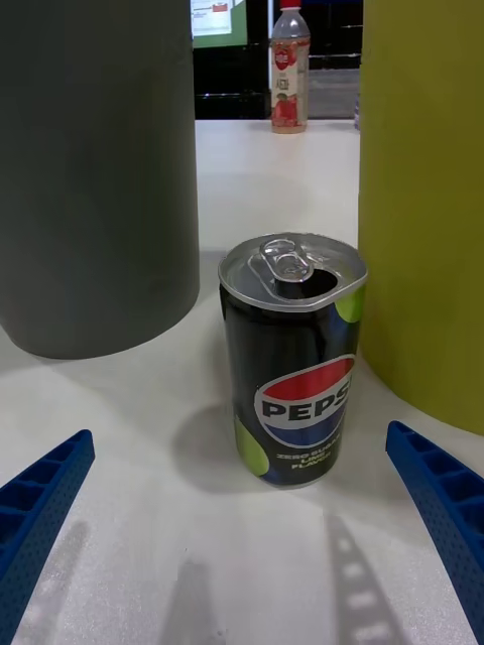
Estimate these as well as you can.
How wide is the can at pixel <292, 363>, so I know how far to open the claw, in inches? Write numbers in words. Two inches.
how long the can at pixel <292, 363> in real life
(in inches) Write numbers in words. Four inches.
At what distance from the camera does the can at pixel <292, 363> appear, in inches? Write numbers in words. Five inches.
